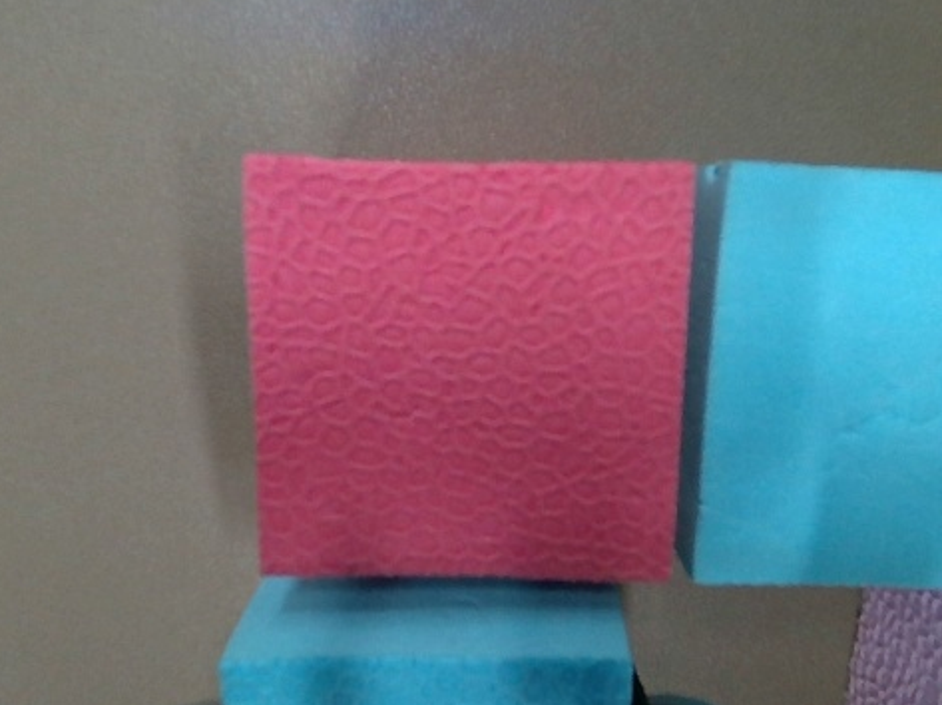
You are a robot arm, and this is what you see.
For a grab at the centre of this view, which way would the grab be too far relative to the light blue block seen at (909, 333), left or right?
left
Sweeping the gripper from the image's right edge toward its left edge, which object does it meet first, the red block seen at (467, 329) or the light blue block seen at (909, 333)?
the light blue block
